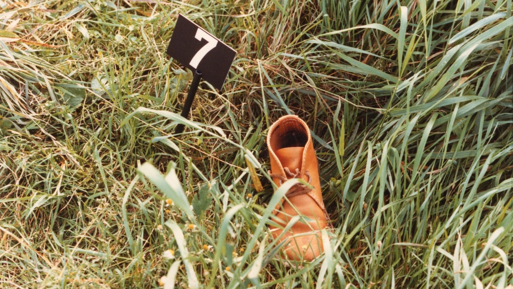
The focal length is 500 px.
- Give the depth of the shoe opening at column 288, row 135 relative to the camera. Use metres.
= 0.970
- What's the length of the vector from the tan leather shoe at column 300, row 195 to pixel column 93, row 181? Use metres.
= 0.394
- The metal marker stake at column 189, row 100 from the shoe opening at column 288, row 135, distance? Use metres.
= 0.208
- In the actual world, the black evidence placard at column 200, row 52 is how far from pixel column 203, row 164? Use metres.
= 0.225
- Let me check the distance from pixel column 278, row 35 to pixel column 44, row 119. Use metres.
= 0.500
